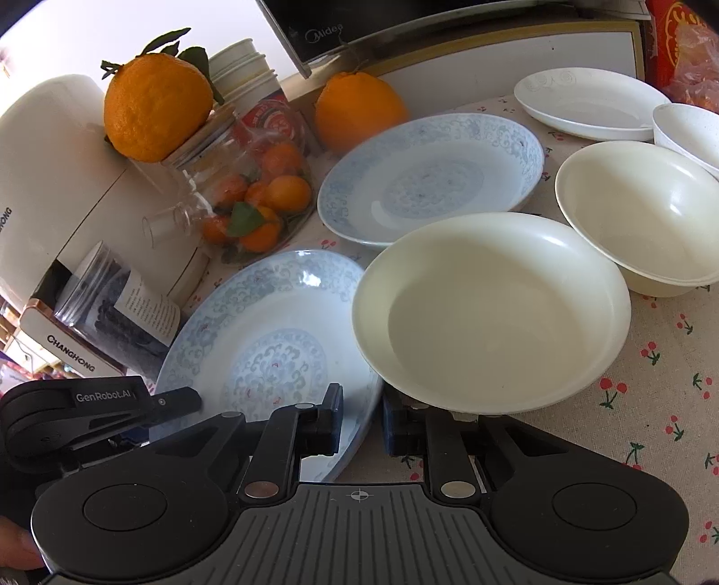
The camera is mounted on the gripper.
Where along the depth axis is the point at (195, 348), counting from the camera?
Around 21.8cm.
For this image, determine the depth of the point at (532, 443).
Around 7.2cm.
The point at (144, 187) — depth?
Around 24.7cm.
Please compute the straight-line distance between the point at (195, 348) and the point at (272, 373).
Around 8.3cm.
the point at (190, 254) vs the point at (201, 192), which is further away
The point at (190, 254).
How far does the point at (488, 514) lie from the point of view of this shot?
Around 4.9cm.
